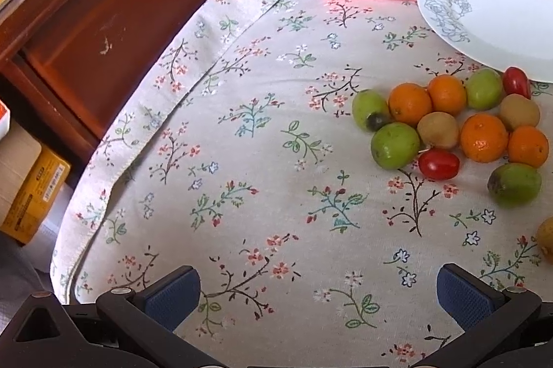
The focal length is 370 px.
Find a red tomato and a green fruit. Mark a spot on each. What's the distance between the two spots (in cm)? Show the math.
Red tomato: at (437, 163), depth: about 22.4 cm
Green fruit: at (396, 143), depth: about 22.9 cm
Offset across the image: about 2.9 cm
Depth offset = 22.9 - 22.4 = 0.5 cm
Total distance = sqrt(offset across the image^2 + depth offset^2) = sqrt(2.9^2 + 0.5^2) = 2.9 cm
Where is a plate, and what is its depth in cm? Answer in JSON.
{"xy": [505, 12], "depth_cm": 30.1}
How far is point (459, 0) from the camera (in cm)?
31.5
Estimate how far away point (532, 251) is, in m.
0.196
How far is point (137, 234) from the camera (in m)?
0.261
